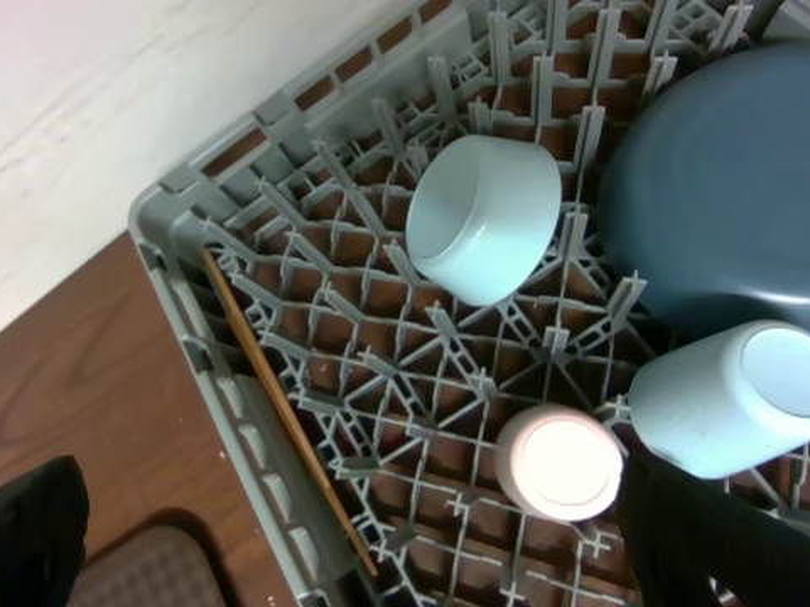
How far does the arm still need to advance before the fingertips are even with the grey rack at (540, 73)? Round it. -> approximately 13 inches
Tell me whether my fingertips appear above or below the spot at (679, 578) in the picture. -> above
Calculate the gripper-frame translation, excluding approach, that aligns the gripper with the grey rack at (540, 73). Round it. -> right: 5 inches, then up: 2 inches
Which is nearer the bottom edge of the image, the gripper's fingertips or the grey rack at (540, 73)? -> the gripper's fingertips
